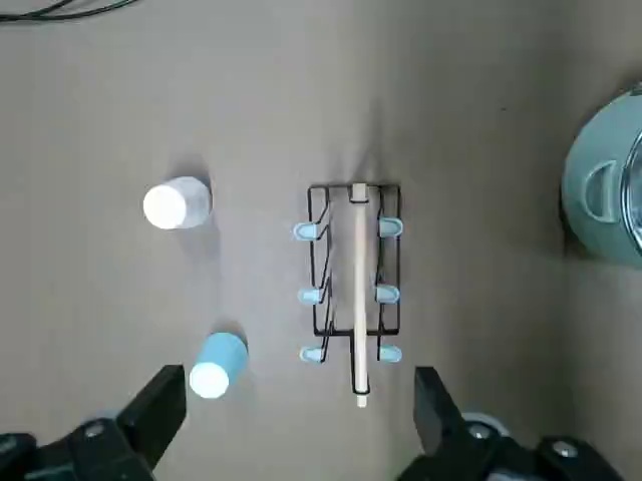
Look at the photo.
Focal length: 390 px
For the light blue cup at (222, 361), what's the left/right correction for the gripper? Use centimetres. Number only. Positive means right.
-13.8
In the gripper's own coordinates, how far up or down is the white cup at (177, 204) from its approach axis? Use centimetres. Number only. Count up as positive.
5.9
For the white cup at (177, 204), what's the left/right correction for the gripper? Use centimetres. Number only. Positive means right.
-18.4
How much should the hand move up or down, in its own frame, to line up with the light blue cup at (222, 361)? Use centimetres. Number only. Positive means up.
-15.8
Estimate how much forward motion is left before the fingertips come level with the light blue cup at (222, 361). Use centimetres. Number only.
36.6
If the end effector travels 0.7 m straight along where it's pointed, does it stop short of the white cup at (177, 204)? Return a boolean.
false
